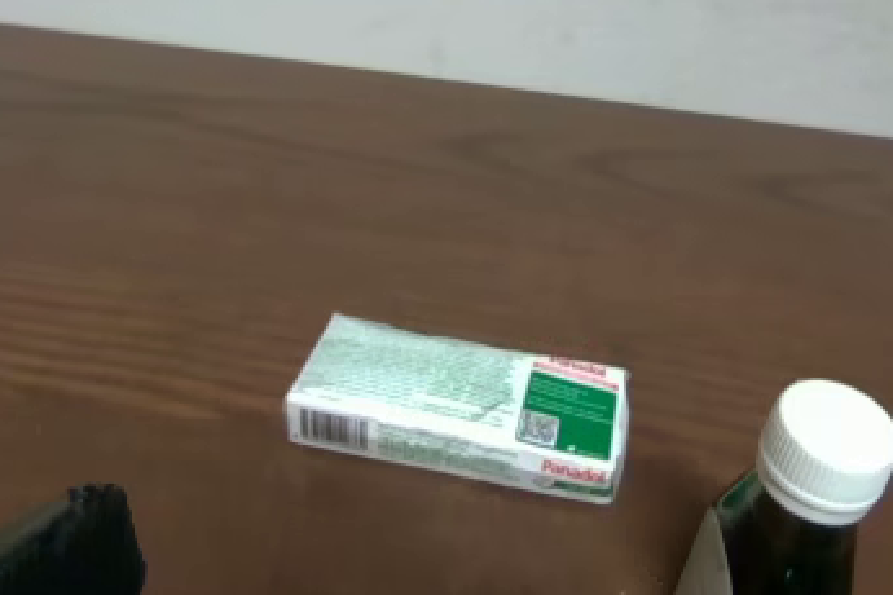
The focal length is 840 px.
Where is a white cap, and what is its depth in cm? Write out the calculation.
Pixel: (829, 446)
Edges: (799, 516), (853, 390)
Span in the image = sqrt((853 - 799)^2 + (516 - 390)^2) = 137 px
True span: about 3.3 cm
Depth = focal length * true span / span in the image = 840 * 3.3 / 137 = 20.2 cm
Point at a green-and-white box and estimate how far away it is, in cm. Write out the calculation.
Pixel: (462, 407)
Edges: (298, 377), (626, 439)
Span in the image = sqrt((626 - 298)^2 + (439 - 377)^2) = 334 px
True span: about 12.3 cm
Depth = focal length * true span / span in the image = 840 * 12.3 / 334 = 30.9 cm
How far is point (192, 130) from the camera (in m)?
0.518
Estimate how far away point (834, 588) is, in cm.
20.9
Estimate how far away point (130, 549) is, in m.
0.096
